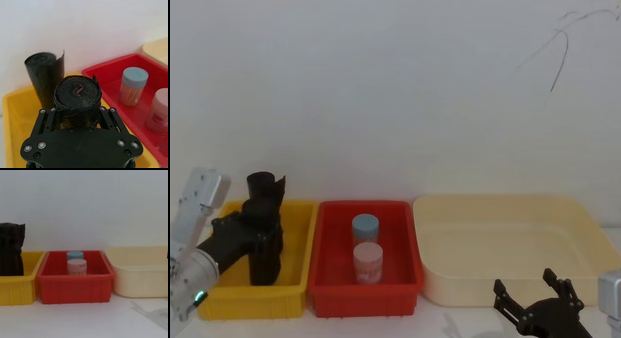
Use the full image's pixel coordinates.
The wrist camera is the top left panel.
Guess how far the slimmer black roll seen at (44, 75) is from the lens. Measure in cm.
20.2 cm.
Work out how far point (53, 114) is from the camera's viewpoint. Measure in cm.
14.6 cm.
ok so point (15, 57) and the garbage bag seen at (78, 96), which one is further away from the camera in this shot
Point (15, 57).
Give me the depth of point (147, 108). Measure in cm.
33.9 cm.
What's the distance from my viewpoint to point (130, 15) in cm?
34.3 cm.
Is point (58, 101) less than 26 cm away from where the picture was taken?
Yes.
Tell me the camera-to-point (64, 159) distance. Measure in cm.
9.3 cm.
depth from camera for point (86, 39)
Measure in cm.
32.4 cm.
